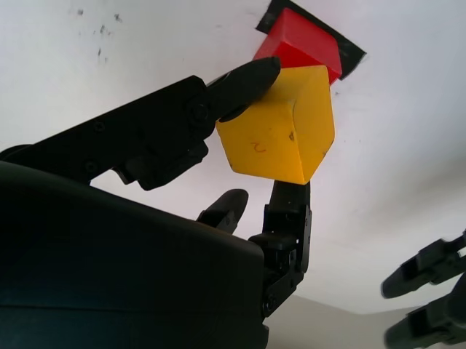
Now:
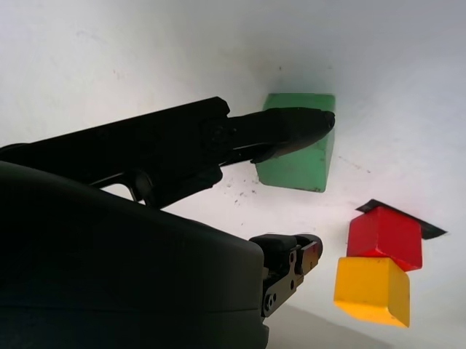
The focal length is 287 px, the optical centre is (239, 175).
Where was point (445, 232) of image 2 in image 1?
[363, 53]
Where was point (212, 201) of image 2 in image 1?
[68, 59]
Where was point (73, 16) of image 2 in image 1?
out of view
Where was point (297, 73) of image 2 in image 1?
out of view
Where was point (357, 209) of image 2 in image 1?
[258, 26]
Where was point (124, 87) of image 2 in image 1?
out of view
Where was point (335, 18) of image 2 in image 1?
out of view
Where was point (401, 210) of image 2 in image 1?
[313, 14]
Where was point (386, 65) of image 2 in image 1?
out of view
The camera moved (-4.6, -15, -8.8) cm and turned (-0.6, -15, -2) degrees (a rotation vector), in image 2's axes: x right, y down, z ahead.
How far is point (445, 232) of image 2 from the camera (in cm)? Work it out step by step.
Same point in image 1: (363, 53)
Lens distortion: small
Without the rotation = (363, 53) rotated by (0.6, 15, 2) degrees = (473, 34)
Disparity in y = 34 - 232 = -198 px
Pixels from centre = 34 - 175 = -141 px
Depth = (focal length * move down - pixels from centre * move ahead) / disparity = (287 * (-15) - (-141) * (-8.8)) / (-198) = (-4305 - 1240.8) / (-198) = -5545.8 / (-198) = 28.0 cm
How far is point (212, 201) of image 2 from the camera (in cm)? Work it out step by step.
Same point in image 1: (68, 59)
Lens distortion: small
Without the rotation = (68, 59) rotated by (0.6, 15, 2) degrees = (161, 64)
Disparity in y = 64 - 201 = -137 px
Pixels from centre = 64 - 175 = -111 px
Depth = (focal length * move down - pixels from centre * move ahead) / disparity = (287 * (-15) - (-111) * (-8.8)) / (-137) = (-4305 - 976.8) / (-137) = -5281.8 / (-137) = 38.6 cm
